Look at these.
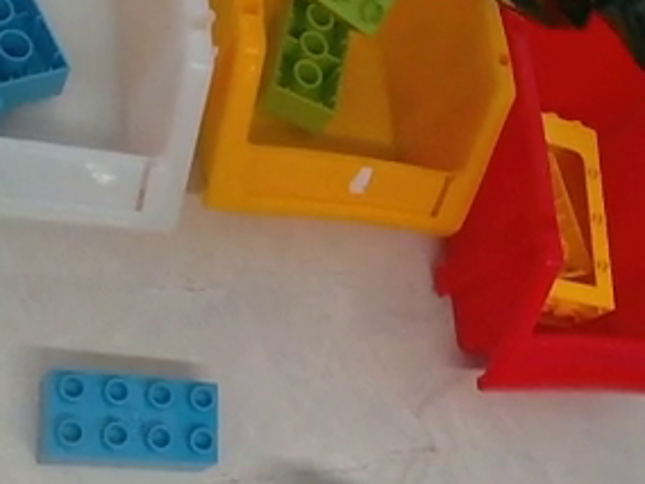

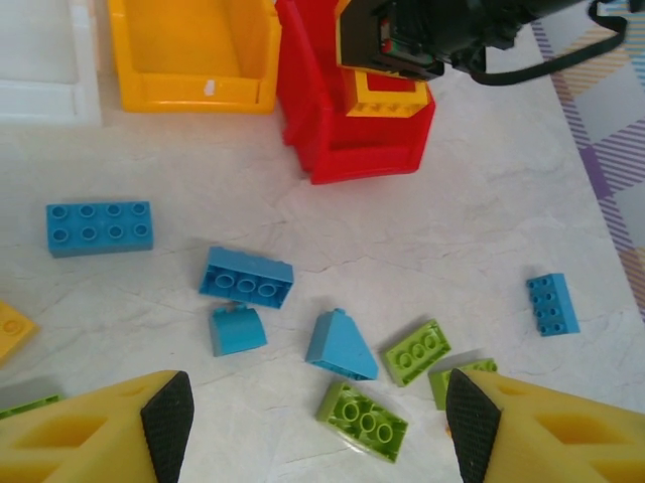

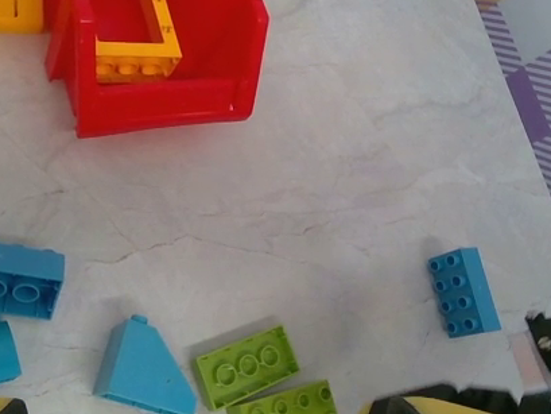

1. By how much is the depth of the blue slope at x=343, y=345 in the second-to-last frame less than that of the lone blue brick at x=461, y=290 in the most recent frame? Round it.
4 inches.
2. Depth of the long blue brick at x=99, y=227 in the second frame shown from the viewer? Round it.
10 inches.
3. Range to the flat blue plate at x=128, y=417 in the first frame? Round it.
13 inches.
